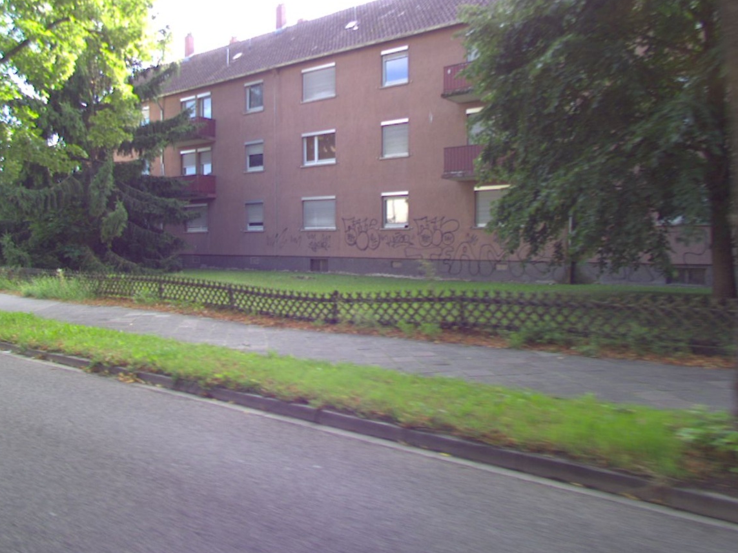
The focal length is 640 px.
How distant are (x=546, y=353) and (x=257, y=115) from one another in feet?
77.7

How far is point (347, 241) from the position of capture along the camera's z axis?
26.8m

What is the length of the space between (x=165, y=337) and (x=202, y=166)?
75.2 ft

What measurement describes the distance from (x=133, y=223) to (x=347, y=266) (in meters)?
9.06

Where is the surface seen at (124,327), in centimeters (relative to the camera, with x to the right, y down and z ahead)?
(-454, 94, 1162)

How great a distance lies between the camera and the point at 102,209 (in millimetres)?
23070

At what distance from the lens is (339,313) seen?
1246 cm

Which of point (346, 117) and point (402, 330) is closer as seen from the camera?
point (402, 330)

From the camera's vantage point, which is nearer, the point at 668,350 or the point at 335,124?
the point at 668,350

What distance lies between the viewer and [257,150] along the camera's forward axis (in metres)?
29.6

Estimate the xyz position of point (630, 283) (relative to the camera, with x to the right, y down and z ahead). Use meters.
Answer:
(7.85, 0.18, 20.86)

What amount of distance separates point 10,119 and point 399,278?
52.1 feet

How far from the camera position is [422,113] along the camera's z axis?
965 inches

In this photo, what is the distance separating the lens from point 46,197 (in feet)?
75.5

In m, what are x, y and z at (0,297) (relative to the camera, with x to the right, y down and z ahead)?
(-11.22, 0.66, 18.48)

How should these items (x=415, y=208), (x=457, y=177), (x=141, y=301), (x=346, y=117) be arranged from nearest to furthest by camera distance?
(x=141, y=301) < (x=457, y=177) < (x=415, y=208) < (x=346, y=117)

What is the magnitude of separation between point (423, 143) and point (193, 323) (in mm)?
14726

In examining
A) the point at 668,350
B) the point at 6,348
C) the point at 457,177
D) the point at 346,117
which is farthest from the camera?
the point at 346,117

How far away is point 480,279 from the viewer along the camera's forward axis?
77.6 ft

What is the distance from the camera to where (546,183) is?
494 inches

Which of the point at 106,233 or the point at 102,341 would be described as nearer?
the point at 102,341

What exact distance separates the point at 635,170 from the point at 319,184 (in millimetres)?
18196

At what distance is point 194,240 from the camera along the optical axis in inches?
1269
